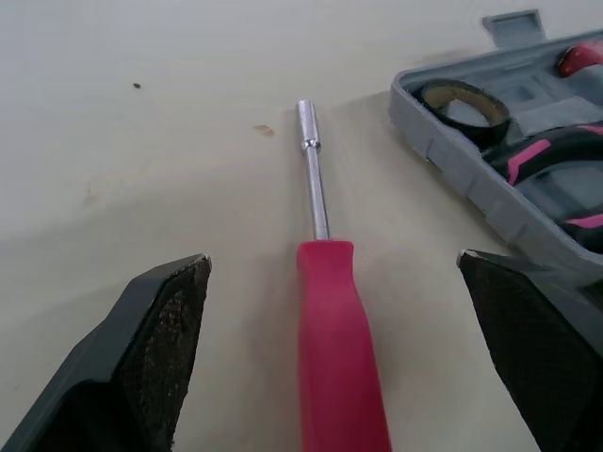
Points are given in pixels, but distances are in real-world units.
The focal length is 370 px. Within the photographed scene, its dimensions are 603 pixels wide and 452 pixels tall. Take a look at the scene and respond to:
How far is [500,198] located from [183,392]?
119 millimetres

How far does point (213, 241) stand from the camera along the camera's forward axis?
0.133 meters

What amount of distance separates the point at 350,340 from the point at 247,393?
0.103 ft

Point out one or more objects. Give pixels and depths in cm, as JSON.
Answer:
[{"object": "pink-handled nut driver", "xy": [341, 358], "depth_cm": 9.5}]

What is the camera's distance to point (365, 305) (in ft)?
0.399

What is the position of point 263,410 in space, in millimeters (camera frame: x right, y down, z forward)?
(-10, 49, 98)

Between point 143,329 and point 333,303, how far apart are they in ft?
0.190

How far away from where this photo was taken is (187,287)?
0.278ft

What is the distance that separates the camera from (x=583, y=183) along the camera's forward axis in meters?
0.149

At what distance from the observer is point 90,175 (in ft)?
0.492

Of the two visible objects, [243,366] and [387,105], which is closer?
[243,366]

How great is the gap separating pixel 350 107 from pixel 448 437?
150mm

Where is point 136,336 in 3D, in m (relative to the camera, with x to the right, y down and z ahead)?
(-0.027, 0.018, 0.060)

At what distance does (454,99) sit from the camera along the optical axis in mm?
176

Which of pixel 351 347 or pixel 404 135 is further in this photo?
pixel 404 135

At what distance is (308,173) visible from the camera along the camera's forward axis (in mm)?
154

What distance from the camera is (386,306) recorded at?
0.400 ft

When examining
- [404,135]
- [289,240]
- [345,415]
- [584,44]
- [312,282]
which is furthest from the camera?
[584,44]
